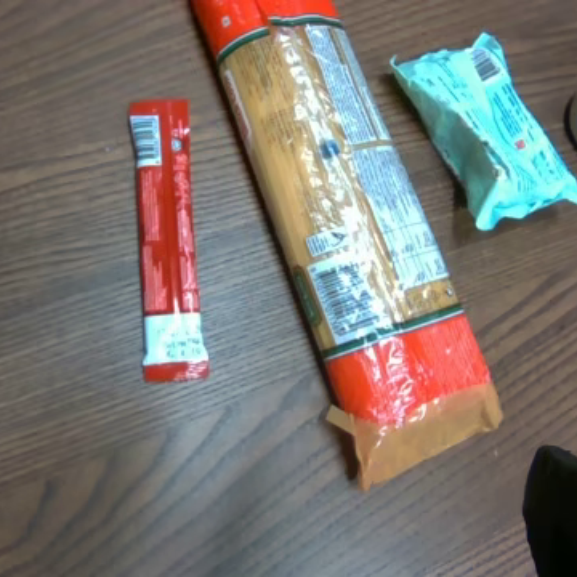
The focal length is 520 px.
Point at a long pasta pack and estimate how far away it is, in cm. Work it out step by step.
Location: (404, 359)
Opposite edges: (281, 243), (412, 190)
Size in the image = sqrt((412 - 281)^2 + (243 - 190)^2) = 141 px
Real size ≈ 7.8 cm
Depth = focal length * real size / size in the image = 520 * 7.8 / 141 = 28.8 cm
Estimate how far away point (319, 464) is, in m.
0.28
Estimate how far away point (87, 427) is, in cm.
25.9
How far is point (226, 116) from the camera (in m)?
0.31
